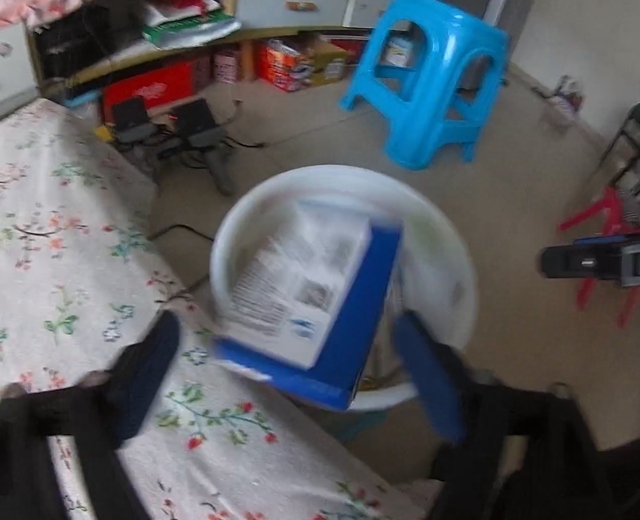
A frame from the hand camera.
### camera to the spot at <483, 304> distance pls
(in centimeters) Round it.
approx. 62 cm

### camera to the flowered tablecloth at <20, 244> distance pls
(in centimeters) Round it.
approx. 14 cm

### camera to the spot at <544, 169> distance pls
(in centimeters) Round it.
approx. 114 cm

### camera to the white trash bin at <451, 229> distance pls
(in centimeters) Round it.
approx. 24 cm

### camera to the spot at <306, 155> distance pls
(in centimeters) Round it.
approx. 75 cm

### camera to the spot at <118, 338> distance pls
(in centimeters) Round it.
approx. 13 cm

### Is the spot at <219, 321> in front of the spot at <204, 361>, as seen from the camera? Return a boolean.
false

